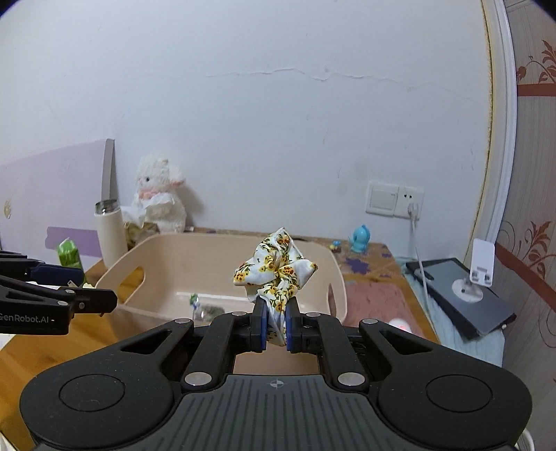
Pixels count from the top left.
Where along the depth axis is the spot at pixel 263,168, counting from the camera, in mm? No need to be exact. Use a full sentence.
The camera sees the spot at pixel 263,168 at a depth of 679 millimetres.
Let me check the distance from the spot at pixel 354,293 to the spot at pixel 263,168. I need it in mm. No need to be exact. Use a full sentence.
In the real scene, the spot at pixel 354,293 and the spot at pixel 263,168 are separated by 440 millimetres, point to point.
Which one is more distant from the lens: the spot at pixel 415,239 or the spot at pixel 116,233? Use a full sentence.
In this photo, of the spot at pixel 415,239 and the spot at pixel 116,233, the more distant one is the spot at pixel 415,239.
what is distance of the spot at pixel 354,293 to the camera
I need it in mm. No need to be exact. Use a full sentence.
Along the camera's viewing axis, the spot at pixel 354,293 is 377 millimetres out.
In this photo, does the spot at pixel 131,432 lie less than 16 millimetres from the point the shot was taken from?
nope
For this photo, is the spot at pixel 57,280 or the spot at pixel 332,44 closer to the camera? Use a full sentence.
In this photo, of the spot at pixel 57,280 and the spot at pixel 332,44, the one closer to the camera is the spot at pixel 57,280.
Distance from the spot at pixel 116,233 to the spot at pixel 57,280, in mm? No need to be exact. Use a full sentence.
distance from the spot at pixel 57,280 to the spot at pixel 116,233 is roughly 339 millimetres
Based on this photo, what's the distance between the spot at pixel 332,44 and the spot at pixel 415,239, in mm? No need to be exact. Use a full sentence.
Between the spot at pixel 332,44 and the spot at pixel 415,239, the distance is 610 millimetres.
